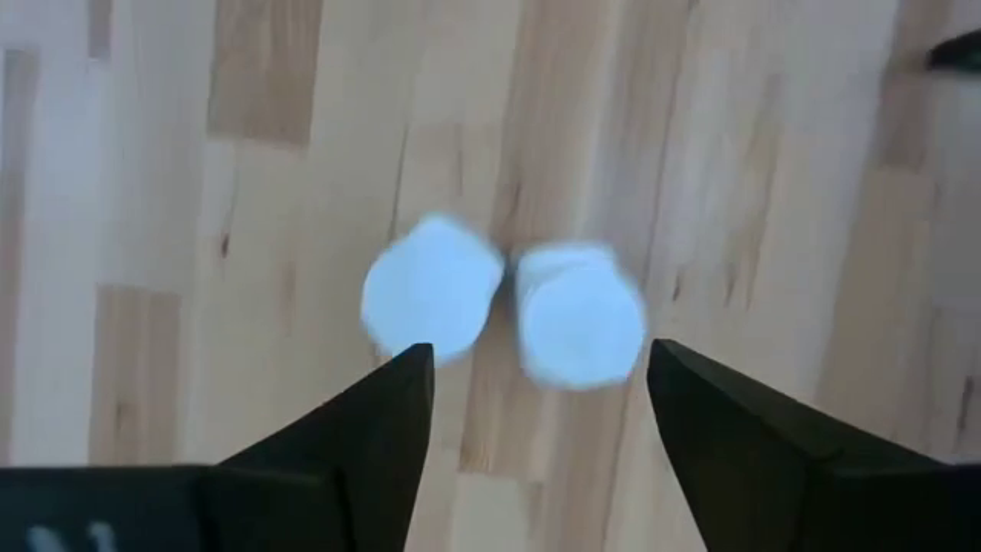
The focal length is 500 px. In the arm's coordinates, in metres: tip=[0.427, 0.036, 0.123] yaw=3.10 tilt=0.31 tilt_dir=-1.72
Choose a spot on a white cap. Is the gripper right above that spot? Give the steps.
White cap: pixel (437, 273)
Going straight down, the gripper lands at: (525, 333)
Offset right in the image ≈ -0.027 m
Offset up in the image ≈ 0.018 m
Image right, in the arm's axes = (cos(yaw), sin(yaw)) = (cos(3.10), sin(3.10)) = (-0.999, 0.042)
Image up, in the arm's axes = (-sin(yaw), cos(yaw)) = (-0.042, -0.999)
Move = offset right × image right + offset up × image up = -0.027 × (-0.999, 0.042) + 0.018 × (-0.042, -0.999) = (0.026, -0.019) m
New position = tip + move = (0.427, 0.036) + (0.026, -0.019) = (0.453, 0.017) m
Distance to move = √(0.026² + (-0.019)²) = 0.032 m
Lined up (within 0.02 m)? 0.032 ≥ 0.02, so no
